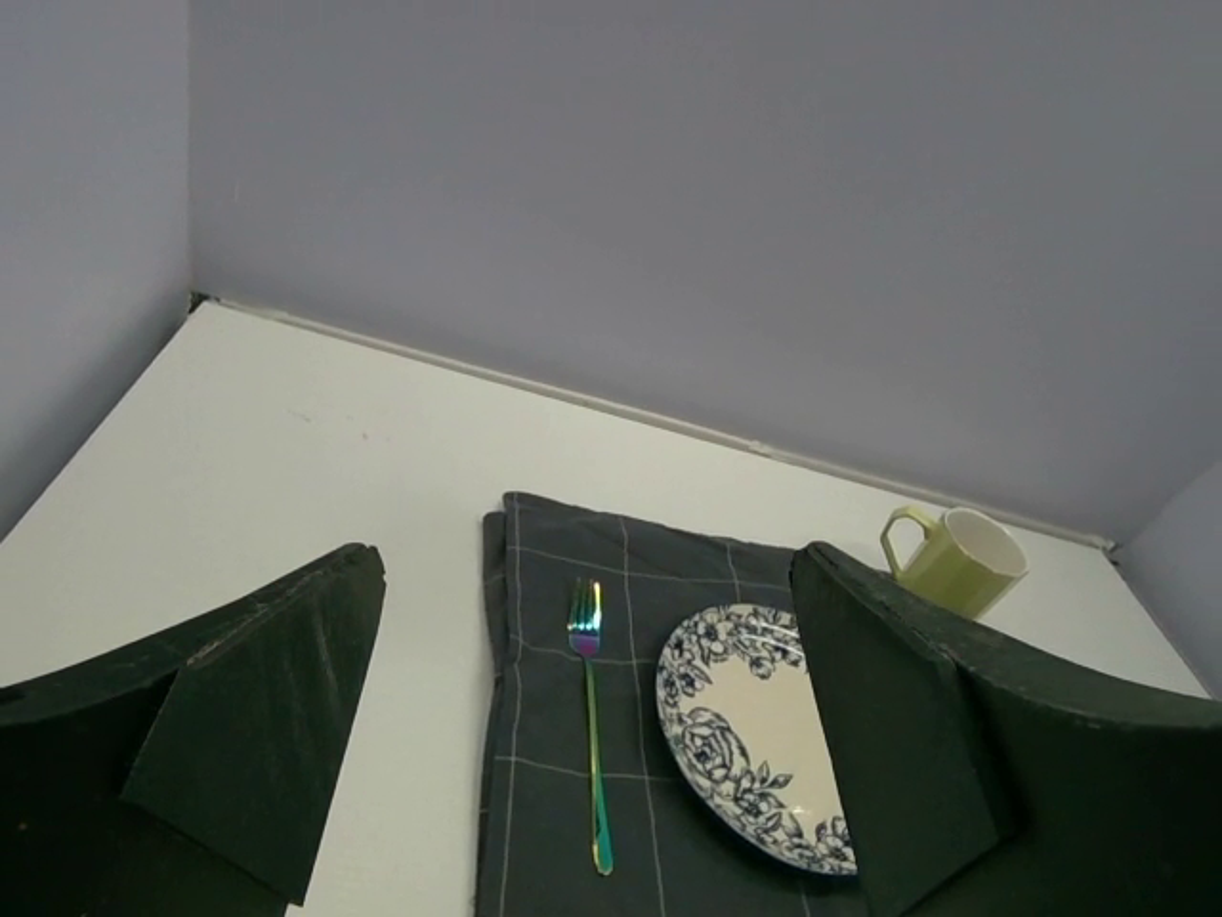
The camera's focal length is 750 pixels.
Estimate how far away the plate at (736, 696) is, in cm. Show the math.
True size: about 19.1 cm
Edges: (712, 607), (774, 855)
Size in pixels = sqrt((774 - 712)^2 + (855 - 607)^2) = 256 px
Depth = focal length * true size / size in pixels = 750 * 19.1 / 256 = 56.0 cm
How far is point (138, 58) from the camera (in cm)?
52.7
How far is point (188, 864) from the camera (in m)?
0.084
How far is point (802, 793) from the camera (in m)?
0.515
